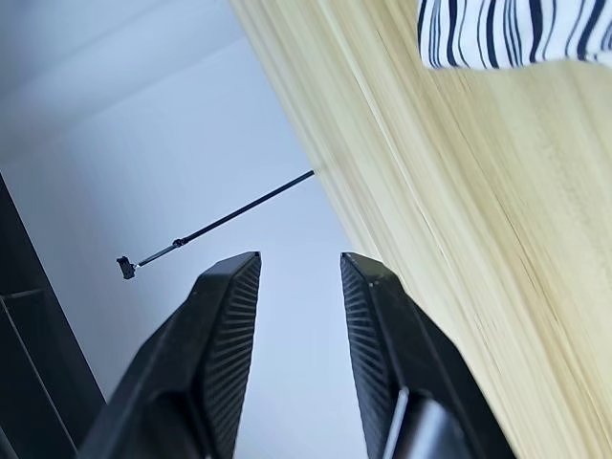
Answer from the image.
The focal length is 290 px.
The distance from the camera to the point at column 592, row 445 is 0.217 meters.
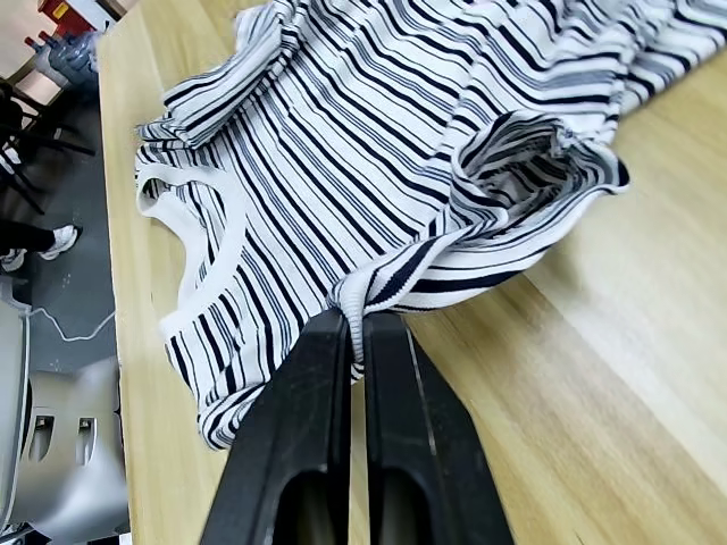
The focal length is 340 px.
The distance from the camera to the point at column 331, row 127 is 0.227 meters.
